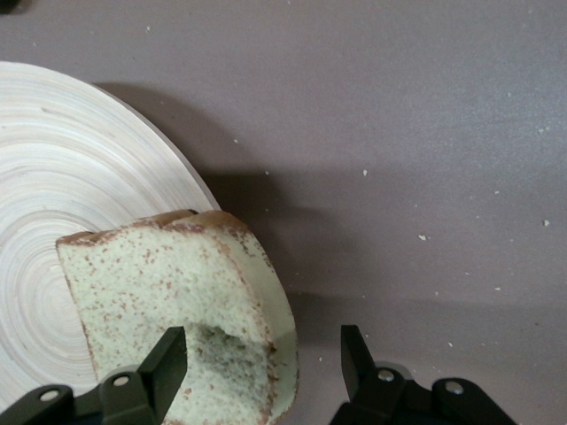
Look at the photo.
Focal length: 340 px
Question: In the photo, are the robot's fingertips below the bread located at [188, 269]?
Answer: Yes

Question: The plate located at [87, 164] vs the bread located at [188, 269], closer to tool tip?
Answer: The bread

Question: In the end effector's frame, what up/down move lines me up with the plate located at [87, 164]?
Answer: Up 84 mm

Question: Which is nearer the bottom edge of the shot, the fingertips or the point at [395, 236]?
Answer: The fingertips

